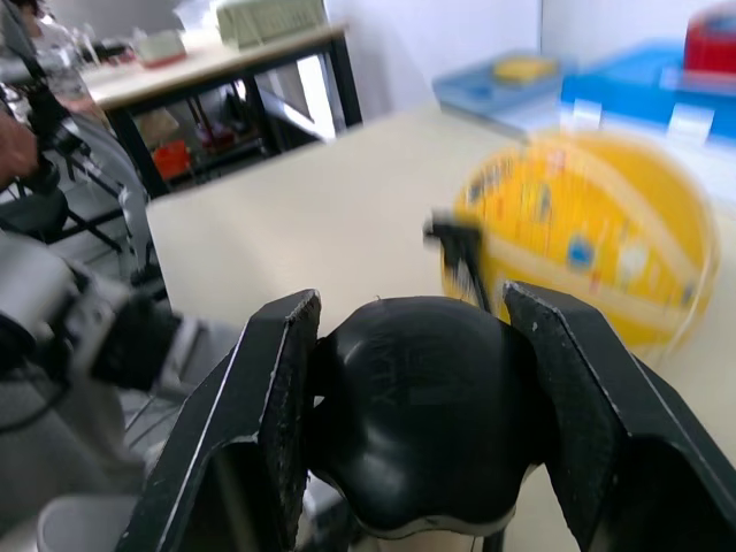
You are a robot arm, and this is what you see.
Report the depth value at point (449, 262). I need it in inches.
10.6
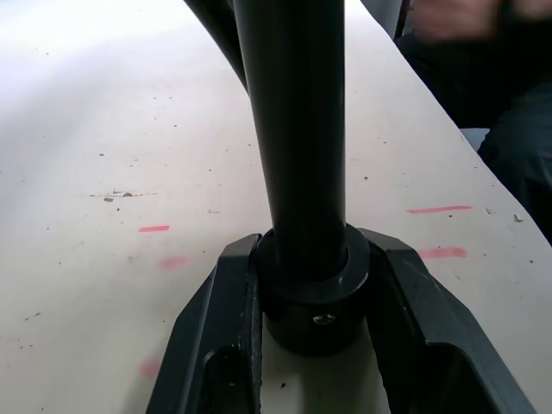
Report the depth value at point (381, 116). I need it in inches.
6.6
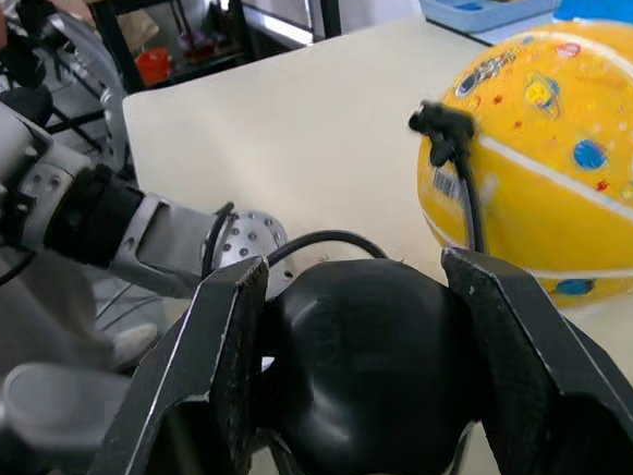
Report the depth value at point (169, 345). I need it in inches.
2.6
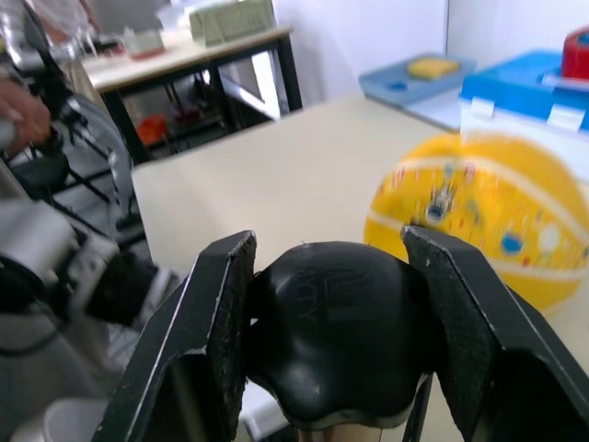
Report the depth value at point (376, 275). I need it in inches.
3.1
